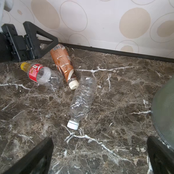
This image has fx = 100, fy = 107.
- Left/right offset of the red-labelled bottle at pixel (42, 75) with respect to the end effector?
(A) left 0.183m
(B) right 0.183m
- A
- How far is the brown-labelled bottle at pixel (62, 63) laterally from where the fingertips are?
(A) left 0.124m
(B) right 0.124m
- A
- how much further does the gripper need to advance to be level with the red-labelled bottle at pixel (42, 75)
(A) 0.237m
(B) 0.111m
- A
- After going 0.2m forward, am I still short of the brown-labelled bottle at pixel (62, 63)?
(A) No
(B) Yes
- B
